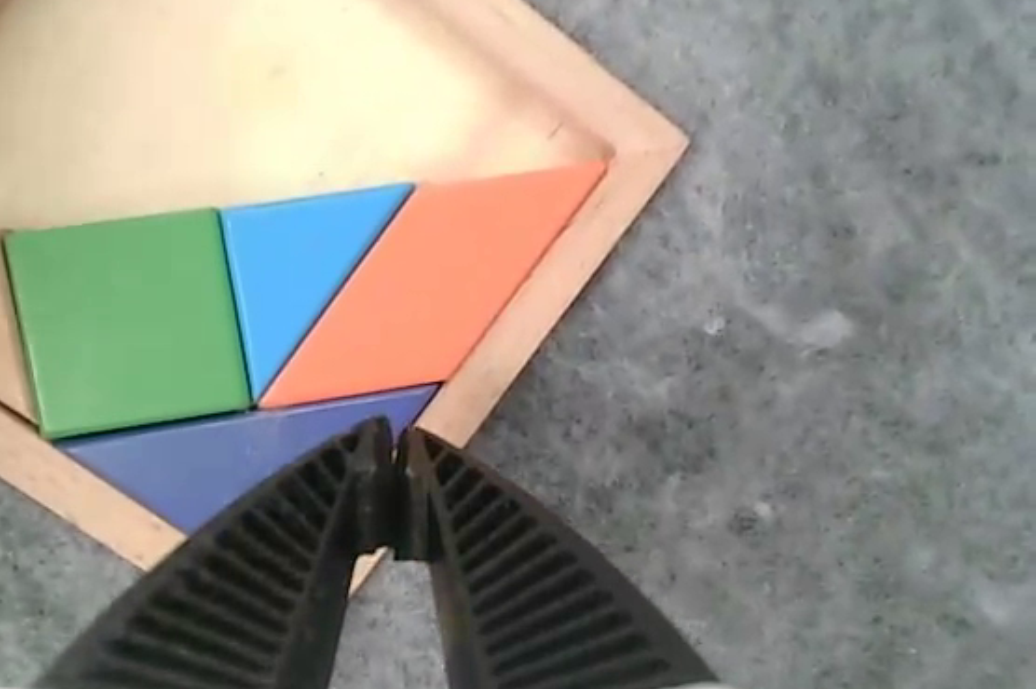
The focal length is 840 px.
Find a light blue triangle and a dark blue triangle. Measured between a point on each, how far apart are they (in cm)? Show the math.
Light blue triangle: pixel (300, 267), depth ≈ 15.3 cm
Dark blue triangle: pixel (237, 455), depth ≈ 15.4 cm
Gap in the image plane ≈ 3.6 cm
Depth gap = 15.4 − 15.3 = 0.1 cm
Distance = √(gap in the image plane² + depth gap²) = √(3.6² + 0.1²) = 3.6 cm
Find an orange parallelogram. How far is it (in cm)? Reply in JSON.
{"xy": [431, 280], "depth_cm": 15.3}
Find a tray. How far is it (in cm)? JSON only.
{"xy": [237, 36], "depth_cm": 15.3}
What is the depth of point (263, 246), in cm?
15.2
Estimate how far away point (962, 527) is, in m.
0.175
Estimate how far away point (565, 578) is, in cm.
9.6
